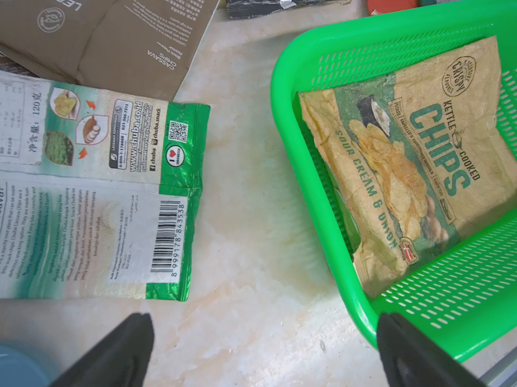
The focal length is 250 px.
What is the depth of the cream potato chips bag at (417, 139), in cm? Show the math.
Real size ≈ 19.5 cm
Opposite edges: (397, 71), (450, 247)
Size in the image = √((450 − 397)² + (247 − 71)²) = 184 px
Depth = focal length × real size ÷ size in the image = 250 × 19.5 ÷ 184 = 26.5 cm
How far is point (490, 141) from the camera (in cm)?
33.1
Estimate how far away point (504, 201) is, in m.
0.31
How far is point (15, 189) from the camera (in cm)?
20.4
